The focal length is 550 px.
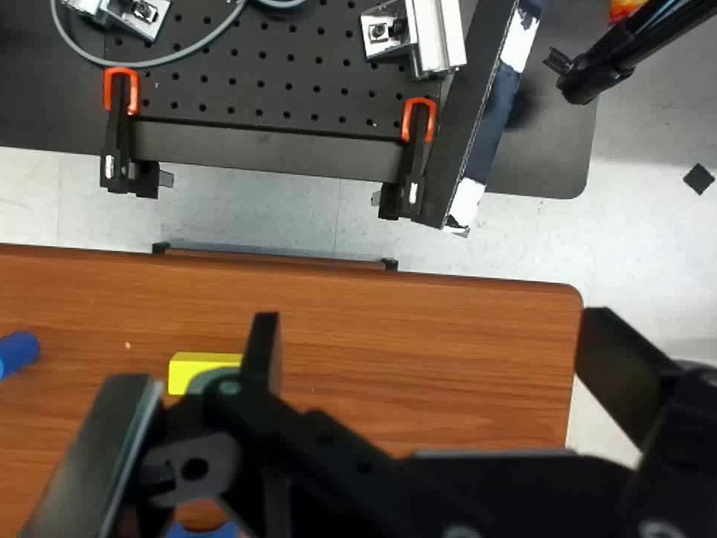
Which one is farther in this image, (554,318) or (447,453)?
(554,318)

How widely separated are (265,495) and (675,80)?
4.694 feet

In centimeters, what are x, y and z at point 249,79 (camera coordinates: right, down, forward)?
(-9.5, -16.4, 47.3)

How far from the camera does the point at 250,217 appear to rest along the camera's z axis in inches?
47.63

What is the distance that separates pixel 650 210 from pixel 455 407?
100.6 centimetres

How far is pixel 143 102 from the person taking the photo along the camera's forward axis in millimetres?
478

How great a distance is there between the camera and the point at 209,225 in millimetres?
1205

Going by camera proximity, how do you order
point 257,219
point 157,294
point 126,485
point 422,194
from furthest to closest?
point 257,219
point 422,194
point 157,294
point 126,485

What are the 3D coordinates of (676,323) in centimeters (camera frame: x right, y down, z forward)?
(75.6, 13.1, 133.2)

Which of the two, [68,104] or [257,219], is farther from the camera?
[257,219]

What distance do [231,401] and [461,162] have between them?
0.398 m

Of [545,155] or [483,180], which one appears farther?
[545,155]

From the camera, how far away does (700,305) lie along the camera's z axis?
1.332 metres

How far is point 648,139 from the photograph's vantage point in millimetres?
1261

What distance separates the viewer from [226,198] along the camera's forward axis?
1200mm

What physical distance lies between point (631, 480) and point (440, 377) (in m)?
0.431

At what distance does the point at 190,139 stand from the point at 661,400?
1.464 ft

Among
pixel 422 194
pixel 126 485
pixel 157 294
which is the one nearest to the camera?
pixel 126 485

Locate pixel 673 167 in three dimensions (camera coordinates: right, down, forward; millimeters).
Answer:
(716, -233, 1275)

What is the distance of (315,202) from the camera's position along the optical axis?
1.216 m

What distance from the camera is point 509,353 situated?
0.508m

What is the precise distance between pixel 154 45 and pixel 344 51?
16.4 centimetres

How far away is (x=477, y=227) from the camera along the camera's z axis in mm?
1255
